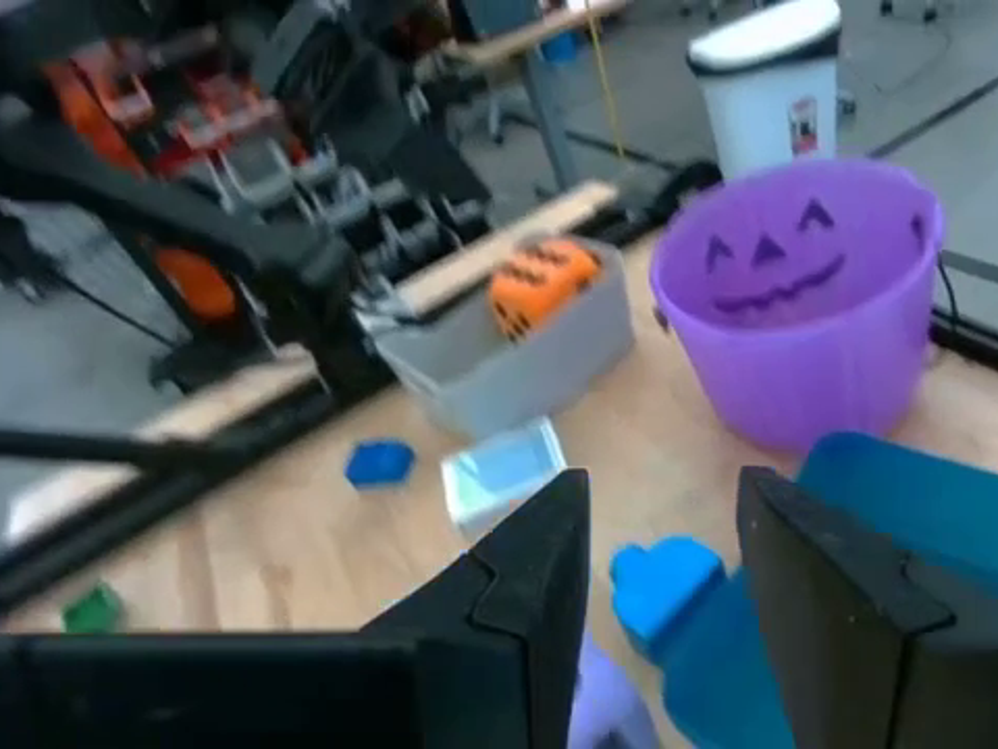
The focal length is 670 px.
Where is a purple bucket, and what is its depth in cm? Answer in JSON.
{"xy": [797, 252], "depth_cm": 50.8}
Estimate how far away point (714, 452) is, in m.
0.48
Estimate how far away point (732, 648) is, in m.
0.33
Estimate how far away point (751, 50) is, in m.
1.91
